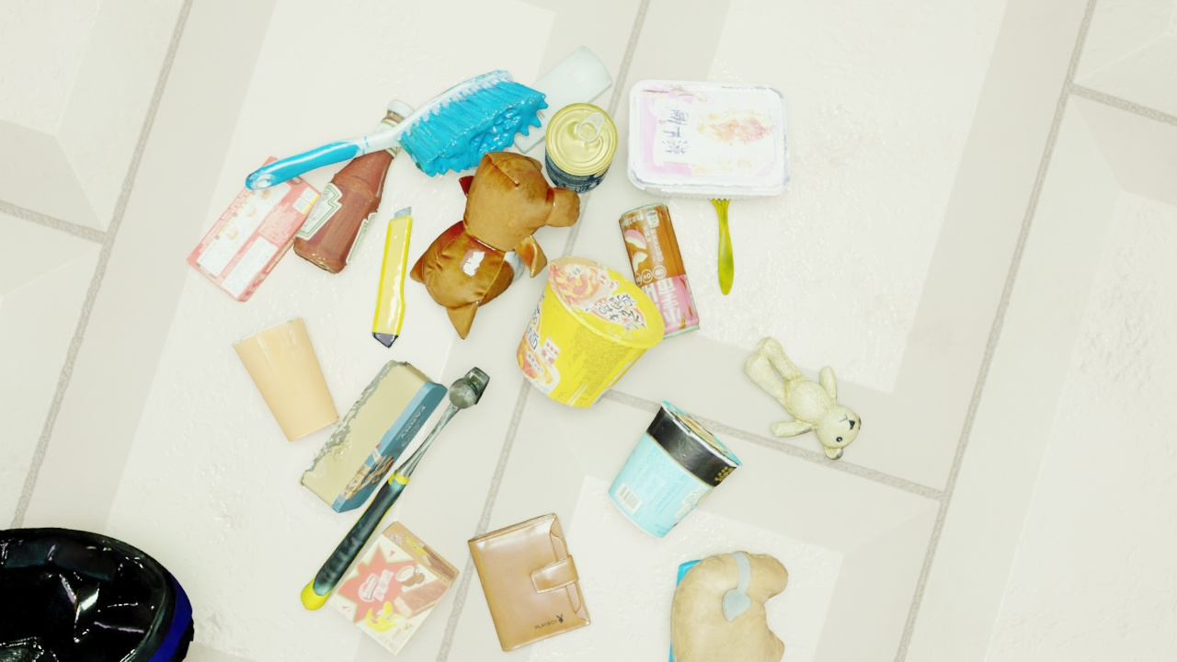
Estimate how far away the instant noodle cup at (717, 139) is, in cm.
93.2
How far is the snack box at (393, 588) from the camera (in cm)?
91.5
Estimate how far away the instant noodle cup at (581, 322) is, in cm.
89.3
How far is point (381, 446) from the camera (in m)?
0.88
